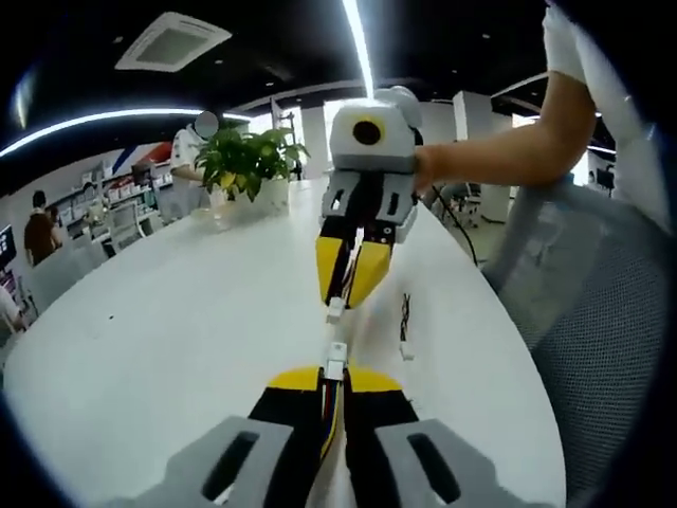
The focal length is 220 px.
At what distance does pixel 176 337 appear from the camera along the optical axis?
0.694 feet

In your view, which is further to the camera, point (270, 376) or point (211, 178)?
point (211, 178)

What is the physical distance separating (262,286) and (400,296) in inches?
7.47

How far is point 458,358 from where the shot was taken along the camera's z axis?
0.542 ft

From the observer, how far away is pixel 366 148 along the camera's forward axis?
17.8 cm

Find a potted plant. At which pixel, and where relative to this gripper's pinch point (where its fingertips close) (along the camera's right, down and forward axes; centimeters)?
(249, 159), offset (-26.5, -37.0, 47.4)

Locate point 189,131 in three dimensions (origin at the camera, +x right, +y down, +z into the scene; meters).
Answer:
(-1.027, -0.923, 1.115)

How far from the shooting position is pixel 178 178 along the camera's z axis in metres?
1.137

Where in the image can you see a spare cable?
(404, 328)

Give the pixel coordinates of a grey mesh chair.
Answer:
(602, 318)

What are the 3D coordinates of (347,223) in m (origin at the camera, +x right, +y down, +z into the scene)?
(0.009, -0.033, 0.183)

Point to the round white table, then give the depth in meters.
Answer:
(159,318), 0.244 meters

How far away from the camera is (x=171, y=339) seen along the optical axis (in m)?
0.207

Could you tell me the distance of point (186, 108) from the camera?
3.087 m

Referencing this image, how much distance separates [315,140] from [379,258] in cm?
566.6

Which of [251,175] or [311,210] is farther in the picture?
[311,210]

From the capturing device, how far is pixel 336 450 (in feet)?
0.357

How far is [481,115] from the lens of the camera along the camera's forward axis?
3180 millimetres

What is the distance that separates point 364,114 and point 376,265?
0.125m

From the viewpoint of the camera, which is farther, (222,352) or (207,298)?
(207,298)

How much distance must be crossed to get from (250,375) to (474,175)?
0.353 m
